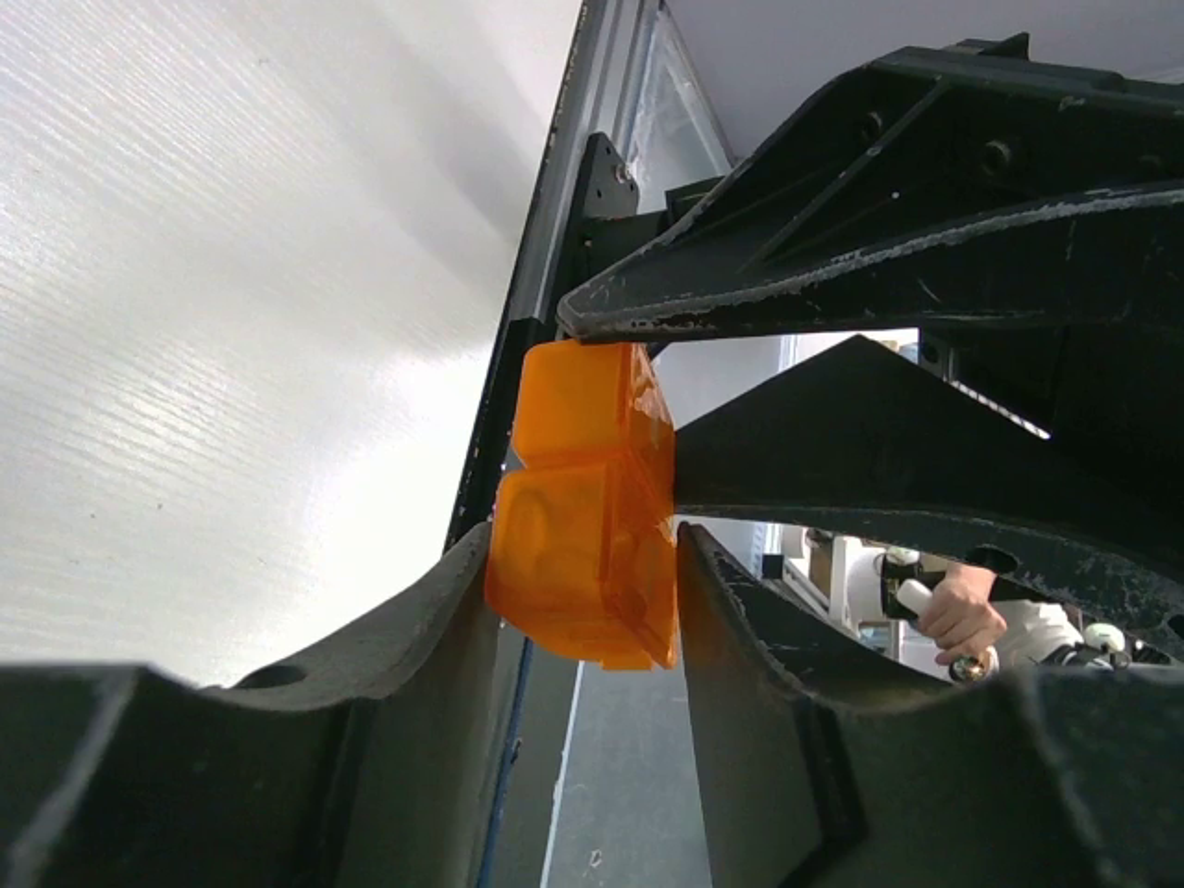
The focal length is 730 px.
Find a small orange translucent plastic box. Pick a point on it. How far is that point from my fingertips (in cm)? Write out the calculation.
Where the fingertips would meet: pixel (589, 535), depth ≈ 14.9 cm
Small orange translucent plastic box: pixel (581, 554), depth ≈ 12.0 cm
Forward = object depth − fingertip depth = 12.0 − 14.9 = -2.9 cm
Right of the fingertips ≈ -0.1 cm
Down from the fingertips ≈ 0.0 cm
Total distance = √(forward² + right² + down²) = √((-2.9)² + (-0.1)² + 0.0²) = 2.9 cm
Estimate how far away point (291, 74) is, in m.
0.303
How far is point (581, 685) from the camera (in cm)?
48.6
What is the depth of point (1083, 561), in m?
0.132
